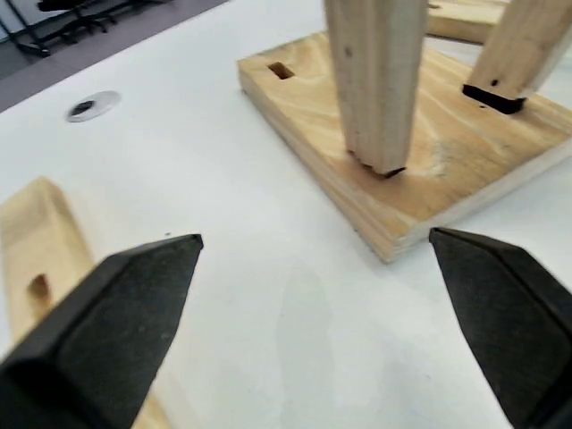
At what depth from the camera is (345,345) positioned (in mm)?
138

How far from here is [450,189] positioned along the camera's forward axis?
0.498 feet

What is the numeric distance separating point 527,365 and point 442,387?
0.080 m

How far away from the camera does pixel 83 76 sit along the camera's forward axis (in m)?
0.370

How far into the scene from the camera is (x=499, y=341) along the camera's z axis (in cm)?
6.5

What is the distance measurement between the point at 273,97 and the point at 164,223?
0.134 m

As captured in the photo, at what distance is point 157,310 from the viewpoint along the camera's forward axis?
0.236ft

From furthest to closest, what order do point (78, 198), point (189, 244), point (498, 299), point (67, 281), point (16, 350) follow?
point (78, 198) → point (67, 281) → point (189, 244) → point (498, 299) → point (16, 350)

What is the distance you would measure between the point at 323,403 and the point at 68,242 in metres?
0.179

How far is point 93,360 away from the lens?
51mm

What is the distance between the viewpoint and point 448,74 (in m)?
0.220

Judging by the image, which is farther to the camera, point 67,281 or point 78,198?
point 78,198

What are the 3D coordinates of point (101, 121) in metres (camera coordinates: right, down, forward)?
(-0.213, -0.118, 0.298)

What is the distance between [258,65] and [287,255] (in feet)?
0.646

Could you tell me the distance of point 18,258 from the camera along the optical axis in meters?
0.165

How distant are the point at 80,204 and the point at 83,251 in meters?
0.064

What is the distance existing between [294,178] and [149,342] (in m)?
0.160

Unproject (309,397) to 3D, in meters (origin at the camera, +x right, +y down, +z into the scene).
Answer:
(0.007, 0.079, 0.127)

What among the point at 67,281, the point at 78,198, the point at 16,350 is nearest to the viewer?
the point at 16,350

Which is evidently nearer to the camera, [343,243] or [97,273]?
[97,273]

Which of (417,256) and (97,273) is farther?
(417,256)

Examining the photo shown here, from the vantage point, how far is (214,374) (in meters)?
0.139

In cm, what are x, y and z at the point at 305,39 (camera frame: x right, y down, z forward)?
(1.1, -19.7, 28.3)
